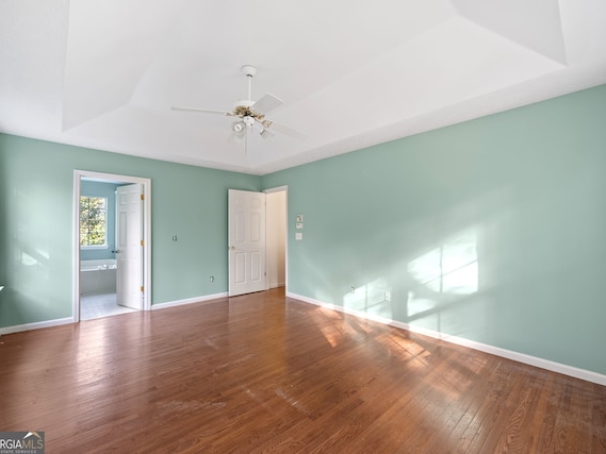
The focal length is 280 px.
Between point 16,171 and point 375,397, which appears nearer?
point 375,397

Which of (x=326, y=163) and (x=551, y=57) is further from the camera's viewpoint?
(x=326, y=163)

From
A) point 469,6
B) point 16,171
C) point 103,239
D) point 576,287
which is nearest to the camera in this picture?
point 469,6

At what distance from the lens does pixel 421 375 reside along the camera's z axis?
2.60 metres

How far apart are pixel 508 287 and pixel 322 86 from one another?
2.95 m

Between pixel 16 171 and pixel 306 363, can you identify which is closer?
pixel 306 363

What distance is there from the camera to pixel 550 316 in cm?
264

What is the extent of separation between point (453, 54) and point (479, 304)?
257cm

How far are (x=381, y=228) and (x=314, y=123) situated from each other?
5.74 ft

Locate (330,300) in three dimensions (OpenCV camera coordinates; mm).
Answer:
(493, 1277, 4910)

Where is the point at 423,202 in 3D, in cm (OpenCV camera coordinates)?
(157, -32, 361)

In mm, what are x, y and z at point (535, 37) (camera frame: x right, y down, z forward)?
(1741, -1418, 2036)

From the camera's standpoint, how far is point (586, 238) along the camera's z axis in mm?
2446

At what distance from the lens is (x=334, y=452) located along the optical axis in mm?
1733

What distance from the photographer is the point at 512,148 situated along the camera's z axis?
2.87 metres

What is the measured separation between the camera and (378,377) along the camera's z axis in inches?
102

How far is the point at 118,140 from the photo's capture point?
4233 mm

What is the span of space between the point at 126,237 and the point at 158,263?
75 cm

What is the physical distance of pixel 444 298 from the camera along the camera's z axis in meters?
3.38

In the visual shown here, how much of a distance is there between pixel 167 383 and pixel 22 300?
288cm

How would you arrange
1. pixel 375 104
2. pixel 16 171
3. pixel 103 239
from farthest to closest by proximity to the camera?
pixel 103 239 → pixel 16 171 → pixel 375 104

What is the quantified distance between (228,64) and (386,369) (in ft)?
10.8

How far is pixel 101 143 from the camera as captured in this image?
4.23 meters
